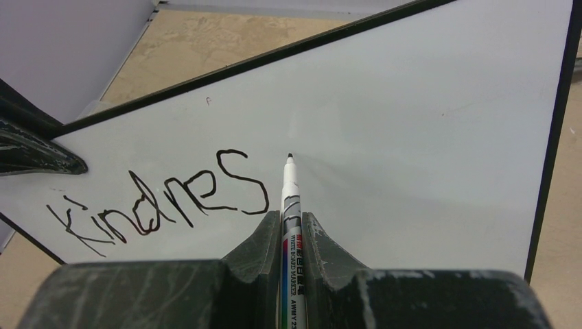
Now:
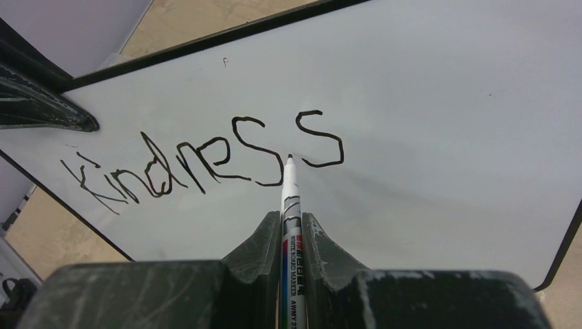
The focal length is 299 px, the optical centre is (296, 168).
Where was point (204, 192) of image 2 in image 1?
[192, 226]
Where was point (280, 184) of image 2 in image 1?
[265, 209]
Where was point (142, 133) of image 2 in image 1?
[130, 172]
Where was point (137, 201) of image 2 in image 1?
[124, 241]
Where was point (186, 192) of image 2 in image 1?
[174, 227]
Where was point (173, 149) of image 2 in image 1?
[161, 185]
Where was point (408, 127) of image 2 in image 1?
[381, 149]
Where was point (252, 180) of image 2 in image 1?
[238, 210]
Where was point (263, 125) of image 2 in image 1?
[246, 156]
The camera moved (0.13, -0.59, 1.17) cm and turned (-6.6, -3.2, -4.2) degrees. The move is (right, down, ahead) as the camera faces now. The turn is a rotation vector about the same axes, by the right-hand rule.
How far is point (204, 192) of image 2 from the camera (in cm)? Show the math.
Match in image 1: (192, 226)
Lens distortion: small
Without the rotation = (192, 226) rotated by (6.6, 3.2, 4.2) degrees = (209, 183)
Disparity in y = 183 − 192 = -9 px, too small to triangulate
Depth ≈ 25.0 cm
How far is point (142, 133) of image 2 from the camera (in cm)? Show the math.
Match in image 1: (130, 172)
Lens distortion: small
Without the rotation = (130, 172) rotated by (6.6, 3.2, 4.2) degrees = (151, 127)
Disparity in x = 151 − 142 = 9 px, too small to triangulate
Depth ≈ 21.6 cm
